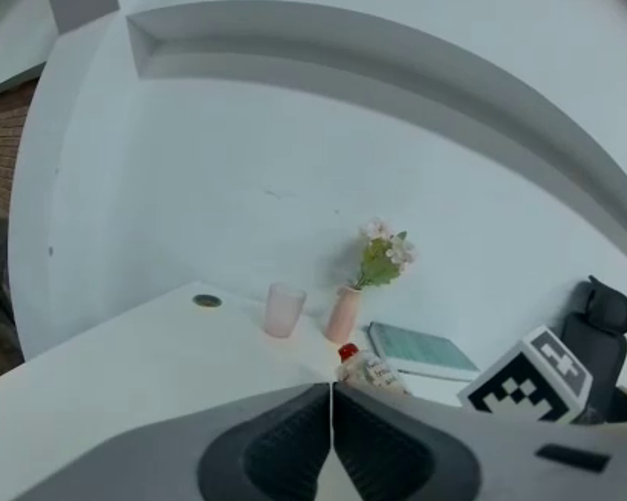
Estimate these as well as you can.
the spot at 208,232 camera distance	611 mm
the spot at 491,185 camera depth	530 mm
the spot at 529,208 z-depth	523 mm
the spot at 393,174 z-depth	554 mm
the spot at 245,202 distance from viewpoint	594 mm
